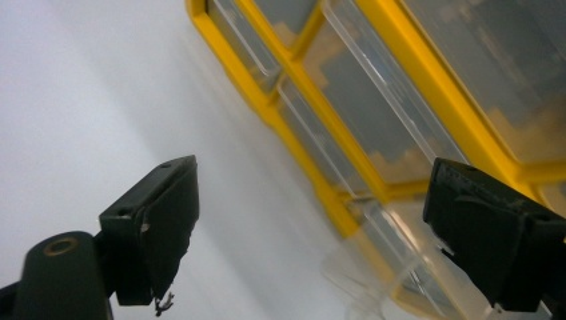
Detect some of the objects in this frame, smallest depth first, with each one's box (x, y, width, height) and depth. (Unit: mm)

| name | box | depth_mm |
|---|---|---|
| clear plastic drawer | [303, 0, 163, 183] | 166 |
| yellow storage organizer | [187, 0, 379, 235] | 173 |
| clear plastic drawer | [278, 77, 92, 122] | 234 |
| clear plastic drawer | [207, 0, 73, 92] | 237 |

